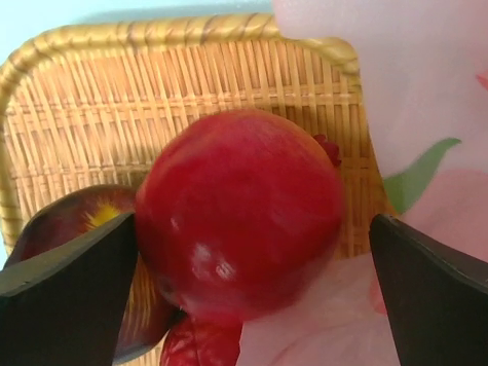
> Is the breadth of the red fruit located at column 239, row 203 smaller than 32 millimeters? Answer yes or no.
no
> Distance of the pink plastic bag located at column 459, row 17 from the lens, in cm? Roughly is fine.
approx. 15 centimeters
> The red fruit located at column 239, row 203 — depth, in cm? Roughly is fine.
approx. 11 centimeters
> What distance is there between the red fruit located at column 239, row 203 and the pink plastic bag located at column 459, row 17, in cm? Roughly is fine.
approx. 11 centimeters
